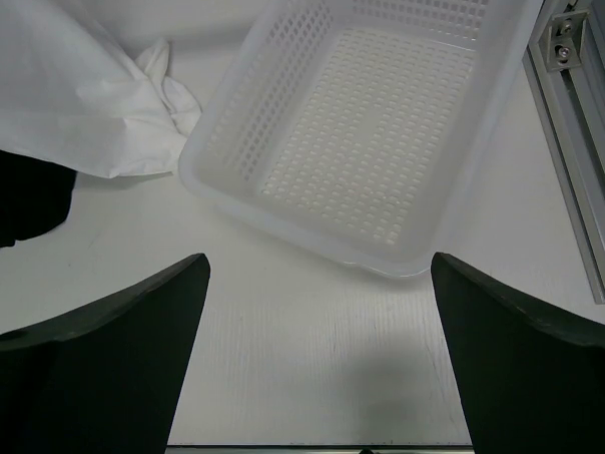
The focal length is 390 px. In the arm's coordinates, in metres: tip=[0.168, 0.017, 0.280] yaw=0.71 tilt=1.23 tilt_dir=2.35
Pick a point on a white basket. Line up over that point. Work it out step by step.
White basket: at (342, 135)
Spot straight below the gripper: (368, 324)
Gap right in the image: about -0.023 m
Gap up in the image: about 0.220 m
Image right, in the arm's axes = (cos(yaw), sin(yaw)) = (cos(0.71), sin(0.71)) = (0.758, 0.652)
Image up, in the arm's axes = (-sin(yaw), cos(yaw)) = (-0.652, 0.758)
Move = gap right * image right + gap up * image up = -0.023 * (0.758, 0.652) + 0.220 * (-0.652, 0.758) = (-0.161, 0.152) m
New position = tip + move = (0.168, 0.017) + (-0.161, 0.152) = (0.007, 0.169) m
Distance to move = sqrt((-0.161)^2 + 0.152^2) = 0.221 m
Lined up already (within 0.02 m)? 0.221 >= 0.02, so no
